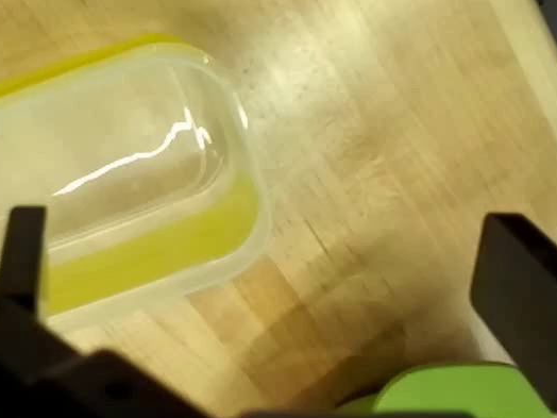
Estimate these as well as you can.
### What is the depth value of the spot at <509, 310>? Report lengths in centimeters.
16.0 cm

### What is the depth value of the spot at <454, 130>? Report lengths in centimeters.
42.6 cm

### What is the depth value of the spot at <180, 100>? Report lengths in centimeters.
38.6 cm

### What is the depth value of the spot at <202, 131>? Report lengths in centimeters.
39.5 cm

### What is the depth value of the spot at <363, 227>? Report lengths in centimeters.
44.3 cm

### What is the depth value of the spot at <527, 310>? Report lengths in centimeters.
15.4 cm

